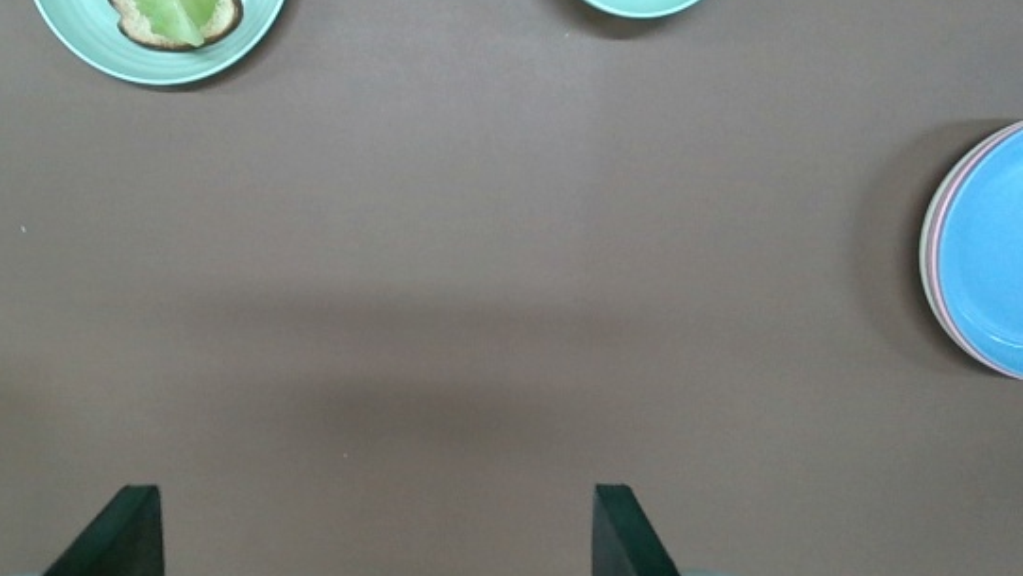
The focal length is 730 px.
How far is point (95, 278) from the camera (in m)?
0.572
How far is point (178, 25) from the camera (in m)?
0.514
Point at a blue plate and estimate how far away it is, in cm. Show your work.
Location: (993, 246)
Edges: (979, 163), (979, 357)
Span in pixels = 357 - 163 = 194 px
Physical span: about 14.3 cm
Depth = focal length * physical span / span in pixels = 730 * 14.3 / 194 = 53.8 cm
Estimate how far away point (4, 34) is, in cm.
55.7
